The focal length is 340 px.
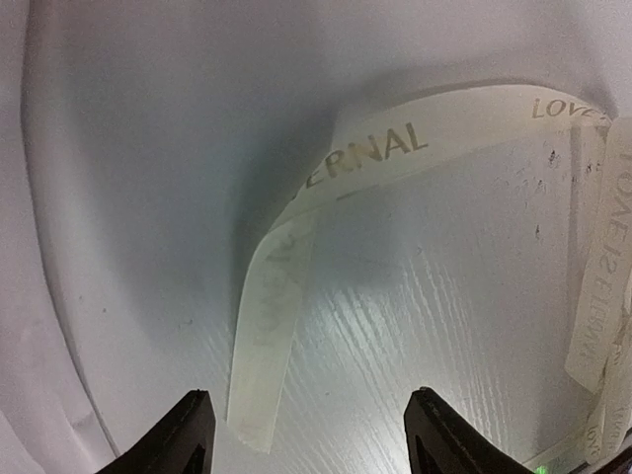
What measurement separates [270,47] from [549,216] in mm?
135

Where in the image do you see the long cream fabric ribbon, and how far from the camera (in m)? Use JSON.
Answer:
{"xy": [269, 336], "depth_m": 0.137}

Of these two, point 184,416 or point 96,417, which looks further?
point 96,417

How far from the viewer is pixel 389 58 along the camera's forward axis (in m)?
0.108

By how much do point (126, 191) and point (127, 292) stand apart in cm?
4.4

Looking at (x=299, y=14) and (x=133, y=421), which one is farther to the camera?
(x=133, y=421)

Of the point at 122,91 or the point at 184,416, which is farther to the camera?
the point at 122,91

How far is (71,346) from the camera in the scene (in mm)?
137

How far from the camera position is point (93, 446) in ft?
0.526

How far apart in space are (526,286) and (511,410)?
8.5 cm

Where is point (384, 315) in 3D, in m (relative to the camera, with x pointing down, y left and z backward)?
(0.032, -0.031, -0.136)

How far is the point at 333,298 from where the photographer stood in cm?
13.3

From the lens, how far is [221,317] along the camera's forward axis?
134mm

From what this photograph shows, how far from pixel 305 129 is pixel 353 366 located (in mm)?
101

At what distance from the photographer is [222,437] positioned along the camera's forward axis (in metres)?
0.155

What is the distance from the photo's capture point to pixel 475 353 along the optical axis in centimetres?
14.4

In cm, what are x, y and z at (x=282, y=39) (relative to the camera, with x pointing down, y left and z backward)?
(-6.9, 0.9, -10.5)

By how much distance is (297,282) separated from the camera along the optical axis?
0.130m
